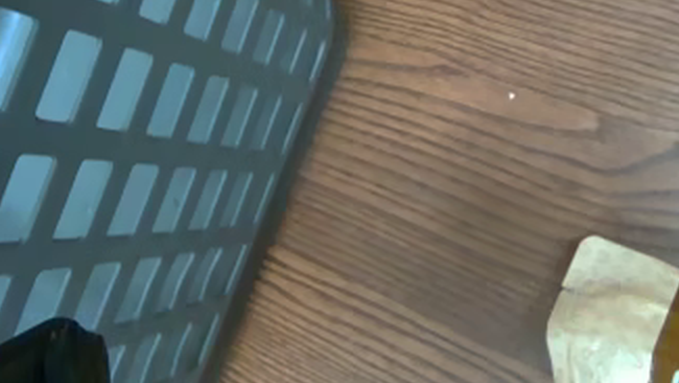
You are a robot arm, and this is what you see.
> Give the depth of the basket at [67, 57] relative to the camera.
191 millimeters.
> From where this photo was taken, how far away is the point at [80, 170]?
215 millimeters.
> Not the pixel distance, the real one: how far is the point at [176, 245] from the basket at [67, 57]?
106 millimeters.
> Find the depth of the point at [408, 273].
347 millimeters.
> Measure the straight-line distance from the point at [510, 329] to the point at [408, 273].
58 millimeters.
